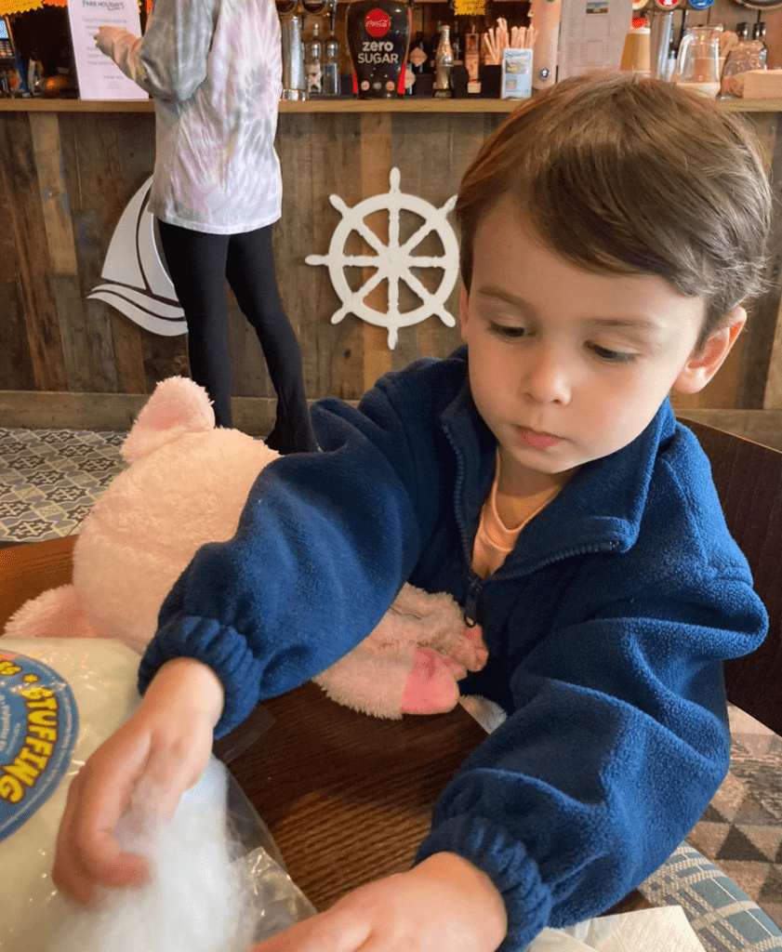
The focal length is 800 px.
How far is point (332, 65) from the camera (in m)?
2.633
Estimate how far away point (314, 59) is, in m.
2.582
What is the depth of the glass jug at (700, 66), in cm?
224.4
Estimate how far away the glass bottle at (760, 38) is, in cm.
290.4
